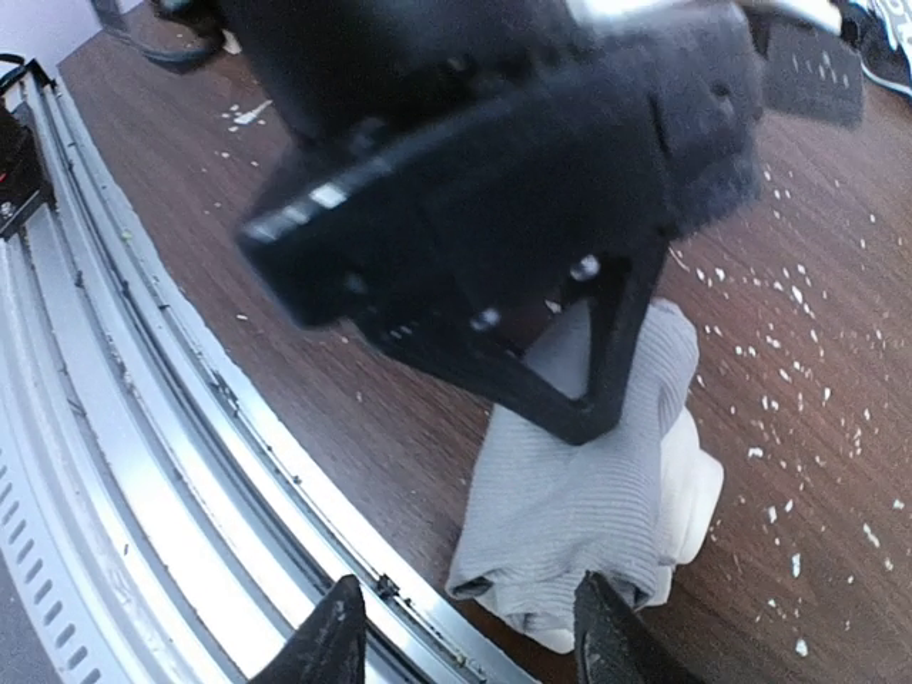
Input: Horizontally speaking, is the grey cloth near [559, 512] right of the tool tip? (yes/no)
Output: yes
